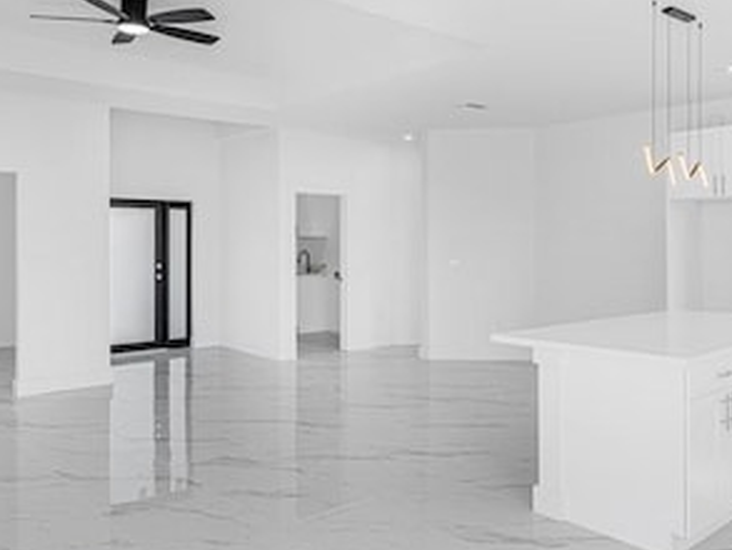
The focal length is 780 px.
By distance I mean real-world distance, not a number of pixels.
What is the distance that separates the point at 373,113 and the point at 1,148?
339cm

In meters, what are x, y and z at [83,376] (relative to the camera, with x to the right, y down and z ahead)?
(-2.54, 0.90, 7.05)

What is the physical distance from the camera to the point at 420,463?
485 cm

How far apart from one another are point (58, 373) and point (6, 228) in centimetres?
334

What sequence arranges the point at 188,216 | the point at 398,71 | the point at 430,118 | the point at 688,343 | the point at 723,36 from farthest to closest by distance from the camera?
the point at 188,216 > the point at 430,118 > the point at 398,71 > the point at 723,36 > the point at 688,343

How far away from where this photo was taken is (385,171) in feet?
31.8

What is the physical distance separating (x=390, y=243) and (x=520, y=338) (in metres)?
5.86

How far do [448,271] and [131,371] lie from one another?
3.54m

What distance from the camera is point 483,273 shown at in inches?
343

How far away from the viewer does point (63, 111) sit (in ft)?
22.5

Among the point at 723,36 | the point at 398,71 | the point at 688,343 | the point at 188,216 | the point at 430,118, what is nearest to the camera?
the point at 688,343

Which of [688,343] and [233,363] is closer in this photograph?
[688,343]

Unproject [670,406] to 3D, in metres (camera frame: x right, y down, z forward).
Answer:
(1.32, 0.56, 3.47)

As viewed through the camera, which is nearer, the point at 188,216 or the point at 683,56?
the point at 683,56

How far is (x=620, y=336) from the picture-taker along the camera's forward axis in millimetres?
3985

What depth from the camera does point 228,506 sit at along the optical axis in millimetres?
4081

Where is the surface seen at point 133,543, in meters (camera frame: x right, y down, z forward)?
(-1.05, 1.20, 3.58)

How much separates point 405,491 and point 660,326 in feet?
5.51

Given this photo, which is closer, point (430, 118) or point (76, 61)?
point (76, 61)

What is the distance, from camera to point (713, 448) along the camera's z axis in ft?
12.0

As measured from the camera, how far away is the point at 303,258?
1084 centimetres

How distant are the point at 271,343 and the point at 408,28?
176 inches

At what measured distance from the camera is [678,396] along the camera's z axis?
11.3 feet
